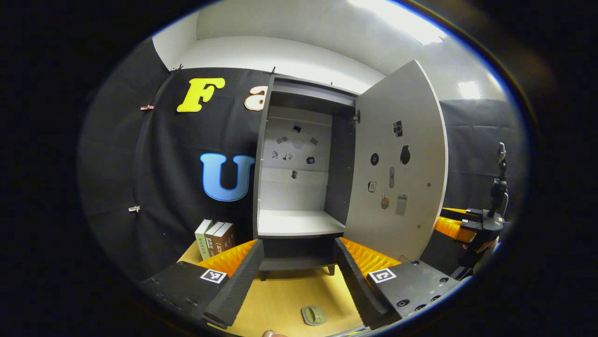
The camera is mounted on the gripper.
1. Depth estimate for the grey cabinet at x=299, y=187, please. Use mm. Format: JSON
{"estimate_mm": 778}
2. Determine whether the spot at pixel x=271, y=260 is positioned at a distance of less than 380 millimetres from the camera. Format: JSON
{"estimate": false}
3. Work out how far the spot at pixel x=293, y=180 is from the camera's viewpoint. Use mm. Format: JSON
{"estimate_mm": 769}
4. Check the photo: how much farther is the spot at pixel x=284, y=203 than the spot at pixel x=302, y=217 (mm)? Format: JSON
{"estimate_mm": 108}
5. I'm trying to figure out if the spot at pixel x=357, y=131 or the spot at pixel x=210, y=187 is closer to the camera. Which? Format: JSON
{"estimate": "spot at pixel x=357, y=131"}
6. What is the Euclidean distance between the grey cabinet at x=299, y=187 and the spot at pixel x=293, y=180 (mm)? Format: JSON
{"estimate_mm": 51}
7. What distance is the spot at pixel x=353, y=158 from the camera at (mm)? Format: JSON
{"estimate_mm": 568}
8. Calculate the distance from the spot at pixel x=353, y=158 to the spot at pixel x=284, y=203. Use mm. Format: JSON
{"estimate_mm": 434}
